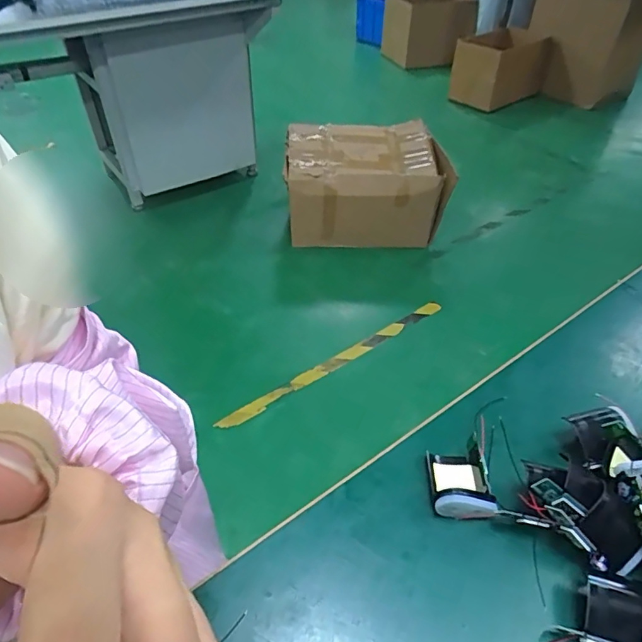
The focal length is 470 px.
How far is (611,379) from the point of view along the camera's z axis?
13.98 inches

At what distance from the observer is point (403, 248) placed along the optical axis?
5.572 ft

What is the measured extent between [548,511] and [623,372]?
162 mm

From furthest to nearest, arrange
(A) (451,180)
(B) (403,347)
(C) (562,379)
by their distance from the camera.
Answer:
1. (A) (451,180)
2. (B) (403,347)
3. (C) (562,379)

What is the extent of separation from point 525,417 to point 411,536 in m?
0.123

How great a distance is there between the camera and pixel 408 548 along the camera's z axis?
0.887 feet

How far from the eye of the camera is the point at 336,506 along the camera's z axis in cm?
28.8

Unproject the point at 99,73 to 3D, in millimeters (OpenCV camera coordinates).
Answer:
(-755, -846, 1612)

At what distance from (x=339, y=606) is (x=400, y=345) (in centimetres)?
114.5

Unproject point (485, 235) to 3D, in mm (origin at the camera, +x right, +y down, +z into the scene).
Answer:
(645, -334, 1847)

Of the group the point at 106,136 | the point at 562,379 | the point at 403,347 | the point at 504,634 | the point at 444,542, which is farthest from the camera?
the point at 106,136

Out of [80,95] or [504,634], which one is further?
[80,95]

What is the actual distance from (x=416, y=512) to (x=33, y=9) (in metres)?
1.613

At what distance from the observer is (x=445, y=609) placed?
0.249 metres

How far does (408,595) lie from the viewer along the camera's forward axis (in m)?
0.253

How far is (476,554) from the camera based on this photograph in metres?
0.269

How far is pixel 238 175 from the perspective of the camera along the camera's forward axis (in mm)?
2150

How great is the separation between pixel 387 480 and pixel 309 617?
0.091 meters

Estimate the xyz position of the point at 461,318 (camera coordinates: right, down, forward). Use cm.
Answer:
(41.4, -0.6, 138.5)

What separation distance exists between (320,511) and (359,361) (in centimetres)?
106.6

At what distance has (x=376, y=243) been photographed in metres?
1.670

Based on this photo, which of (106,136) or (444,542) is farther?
(106,136)

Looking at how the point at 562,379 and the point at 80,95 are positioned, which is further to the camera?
the point at 80,95
